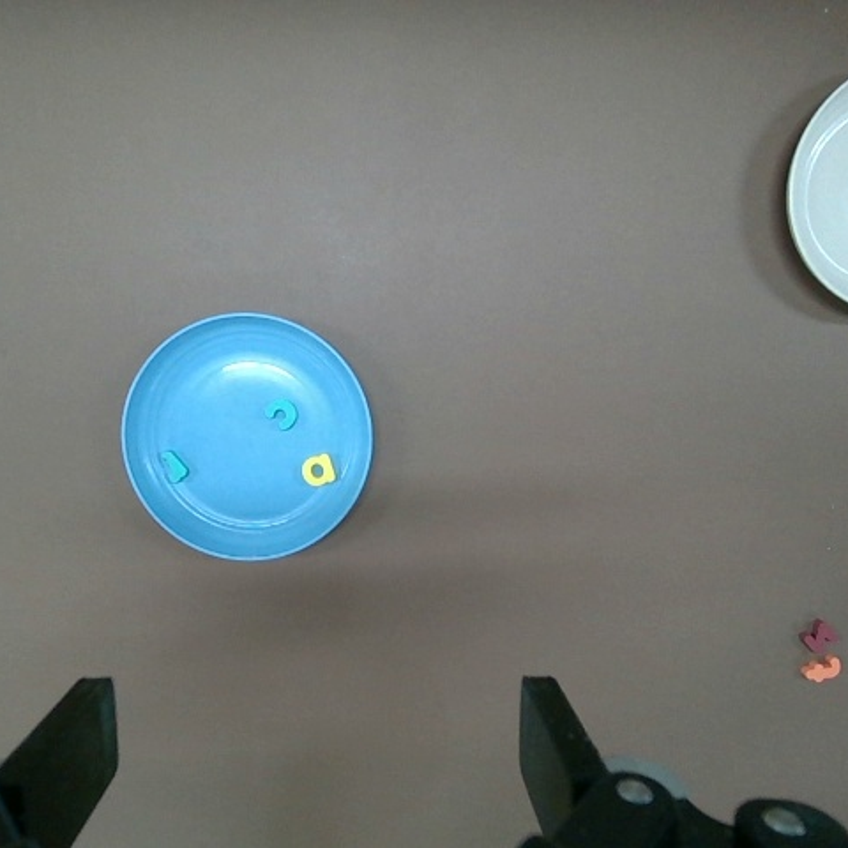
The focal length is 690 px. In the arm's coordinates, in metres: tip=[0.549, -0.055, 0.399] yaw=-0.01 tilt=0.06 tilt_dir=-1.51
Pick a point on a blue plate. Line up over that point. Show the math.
Blue plate: at (219, 520)
Going straight down, the gripper lands at: (349, 436)
Gap right in the image ≈ -0.109 m
Gap up in the image ≈ -0.068 m
Image right, in the arm's axes = (cos(yaw), sin(yaw)) = (cos(-0.01), sin(-0.01)) = (1.000, -0.010)
Image up, in the arm's axes = (-sin(yaw), cos(yaw)) = (0.010, 1.000)
Move = gap right × image right + gap up × image up = -0.109 × (1.000, -0.010) + (-0.068) × (0.010, 1.000) = (-0.110, -0.067) m
Target = tip + move = (0.549, -0.055) + (-0.110, -0.067) = (0.439, -0.122) m
Length of the move = √((-0.110)² + (-0.067)²) = 0.129 m
Lined up already (within 0.02 m)? 0.129 ≥ 0.02, so no
